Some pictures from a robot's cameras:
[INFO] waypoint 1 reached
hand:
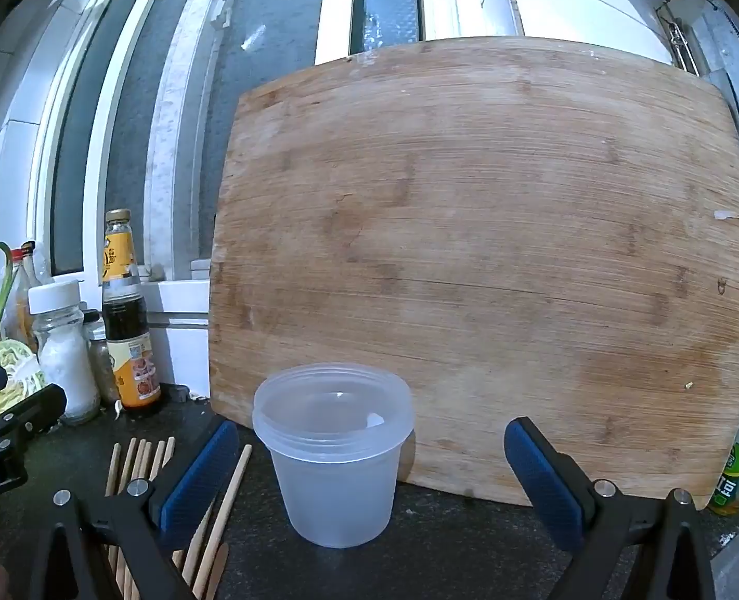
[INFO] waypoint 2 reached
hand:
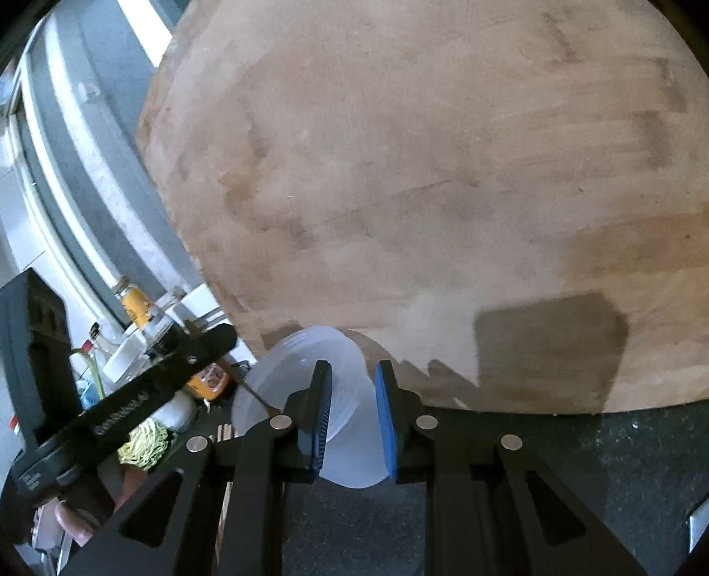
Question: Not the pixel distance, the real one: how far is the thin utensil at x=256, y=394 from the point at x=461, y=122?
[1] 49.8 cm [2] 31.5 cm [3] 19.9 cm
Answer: 3

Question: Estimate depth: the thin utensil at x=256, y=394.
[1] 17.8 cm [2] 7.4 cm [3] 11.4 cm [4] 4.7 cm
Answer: 1

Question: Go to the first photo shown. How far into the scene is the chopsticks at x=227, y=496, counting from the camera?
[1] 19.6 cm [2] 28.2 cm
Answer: 1

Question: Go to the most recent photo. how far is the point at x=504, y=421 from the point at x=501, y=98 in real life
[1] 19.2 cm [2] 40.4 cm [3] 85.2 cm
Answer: 1

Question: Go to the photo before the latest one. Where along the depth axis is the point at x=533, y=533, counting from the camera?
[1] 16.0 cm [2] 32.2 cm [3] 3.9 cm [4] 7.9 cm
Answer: 1

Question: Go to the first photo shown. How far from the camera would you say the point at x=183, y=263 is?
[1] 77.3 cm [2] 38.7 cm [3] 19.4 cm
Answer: 2

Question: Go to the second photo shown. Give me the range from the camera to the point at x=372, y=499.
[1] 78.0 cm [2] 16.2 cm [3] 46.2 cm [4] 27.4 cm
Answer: 2

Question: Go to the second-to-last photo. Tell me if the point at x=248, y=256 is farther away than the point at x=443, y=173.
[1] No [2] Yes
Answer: 2

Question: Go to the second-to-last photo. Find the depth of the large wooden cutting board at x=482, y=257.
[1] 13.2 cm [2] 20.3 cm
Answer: 2

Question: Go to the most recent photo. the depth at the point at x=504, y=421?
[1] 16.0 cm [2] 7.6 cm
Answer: 1

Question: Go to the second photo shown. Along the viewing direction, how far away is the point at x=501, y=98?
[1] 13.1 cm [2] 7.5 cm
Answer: 2

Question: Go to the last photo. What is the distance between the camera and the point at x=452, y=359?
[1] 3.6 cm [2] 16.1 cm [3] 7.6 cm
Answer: 2

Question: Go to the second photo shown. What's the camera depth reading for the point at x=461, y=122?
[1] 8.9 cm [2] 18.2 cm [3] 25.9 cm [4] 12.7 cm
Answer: 1

